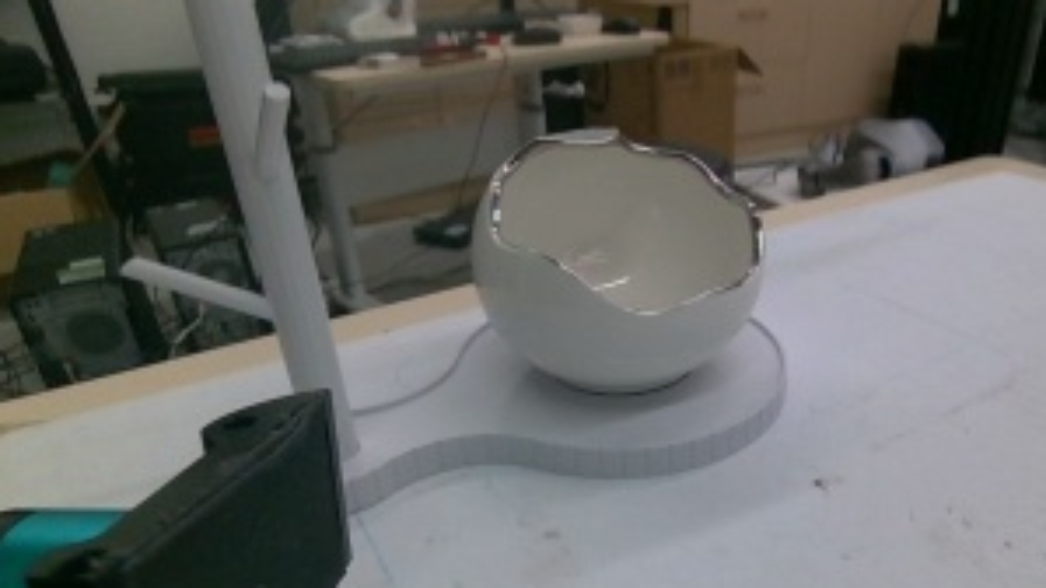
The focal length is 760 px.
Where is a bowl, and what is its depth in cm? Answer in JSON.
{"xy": [617, 239], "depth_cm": 40.5}
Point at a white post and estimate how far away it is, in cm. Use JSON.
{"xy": [278, 250], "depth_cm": 27.1}
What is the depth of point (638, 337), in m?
0.314
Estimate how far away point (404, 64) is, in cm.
139.4
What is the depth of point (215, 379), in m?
0.406
